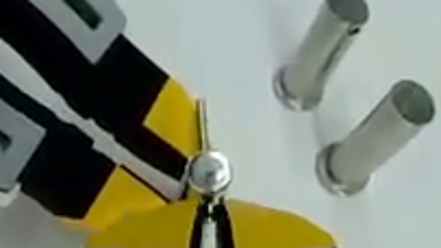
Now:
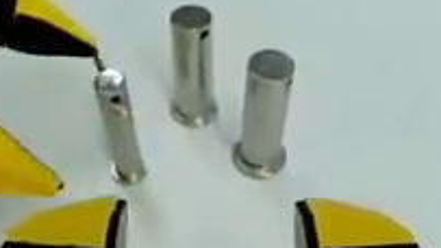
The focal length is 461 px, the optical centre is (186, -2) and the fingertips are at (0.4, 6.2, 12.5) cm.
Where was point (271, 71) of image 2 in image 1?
[411, 113]
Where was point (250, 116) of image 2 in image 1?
[361, 138]
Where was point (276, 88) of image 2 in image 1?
[406, 128]
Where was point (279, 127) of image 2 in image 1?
[381, 159]
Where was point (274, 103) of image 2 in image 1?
[393, 138]
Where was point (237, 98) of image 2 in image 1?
[353, 107]
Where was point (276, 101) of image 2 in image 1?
[397, 138]
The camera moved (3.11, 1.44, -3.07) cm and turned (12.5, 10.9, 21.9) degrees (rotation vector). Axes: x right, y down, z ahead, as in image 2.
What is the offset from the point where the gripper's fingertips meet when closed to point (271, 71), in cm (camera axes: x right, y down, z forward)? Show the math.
Same point in image 1: (411, 113)
Lens distortion: too large to triangulate
Estimated depth ≈ 17.9 cm
Right of the camera = (x − centre x) × depth / focal length = (271 − 186) × 17.9 / 461 = 3.3 cm
Down from the camera = (y − centre y) × depth / focal length = (71 − (-2)) × 17.9 / 461 = 2.8 cm
From the fingertips = (right, down, depth) − fingertips = (3.3, 2.8, 17.9) − (0.4, 6.2, 12.5) = (2.9, -3.4, 5.4) cm
Would closing now pinch that exact spot? no
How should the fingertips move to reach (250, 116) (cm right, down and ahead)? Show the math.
Same point in image 1: (361, 138)
Lens distortion: too large to triangulate
Estimated depth ≈ 19.2 cm
Right of the camera = (x − centre x) × depth / focal length = (250 − 186) × 19.2 / 461 = 2.7 cm
Down from the camera = (y − centre y) × depth / focal length = (116 − (-2)) × 19.2 / 461 = 4.9 cm
From the fingertips = (right, down, depth) − fingertips = (2.7, 4.9, 19.2) − (0.4, 6.2, 12.5) = (2.3, -1.3, 6.7) cm
Would closing now pinch that exact spot? no
